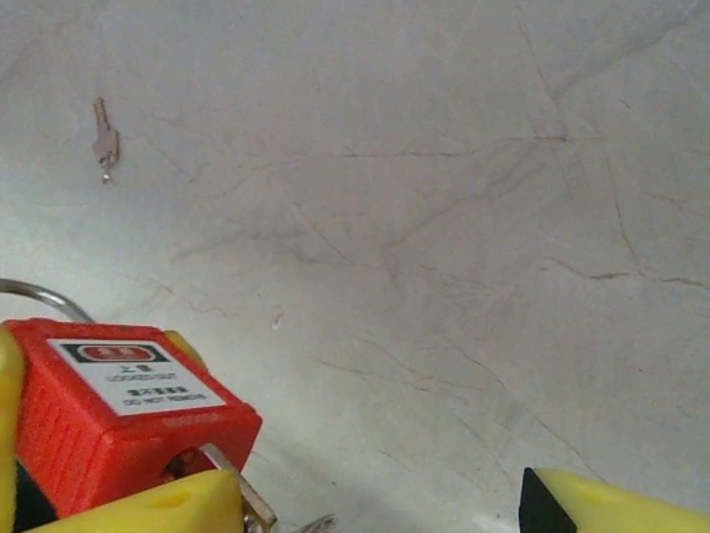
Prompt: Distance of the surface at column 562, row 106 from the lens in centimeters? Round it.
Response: The depth of the surface at column 562, row 106 is 20 cm.

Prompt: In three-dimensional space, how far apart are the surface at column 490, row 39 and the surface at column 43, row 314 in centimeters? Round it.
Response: As the crow flies, the surface at column 490, row 39 to the surface at column 43, row 314 is 37 cm.

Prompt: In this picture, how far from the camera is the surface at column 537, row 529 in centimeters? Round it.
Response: The surface at column 537, row 529 lies at roughly 8 cm from the camera.

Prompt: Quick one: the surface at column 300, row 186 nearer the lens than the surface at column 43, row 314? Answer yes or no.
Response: yes

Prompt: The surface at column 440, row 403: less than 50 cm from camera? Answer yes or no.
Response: yes

